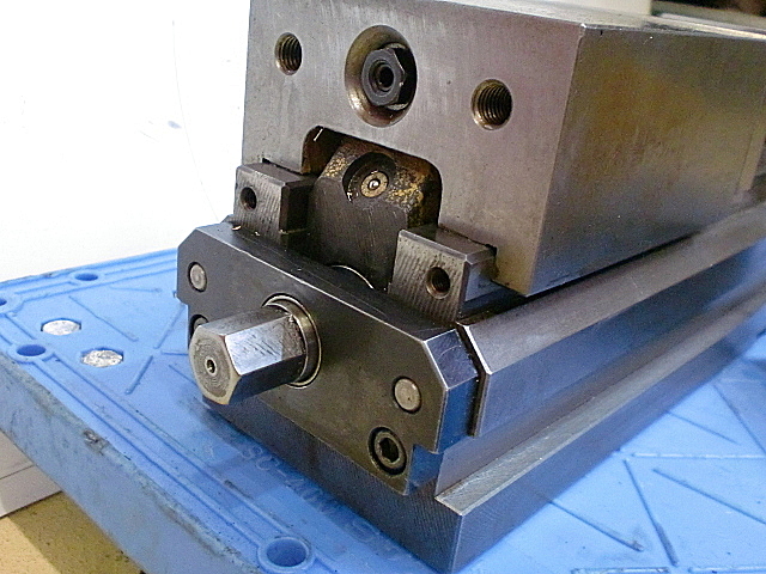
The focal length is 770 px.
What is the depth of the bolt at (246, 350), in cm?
21.0
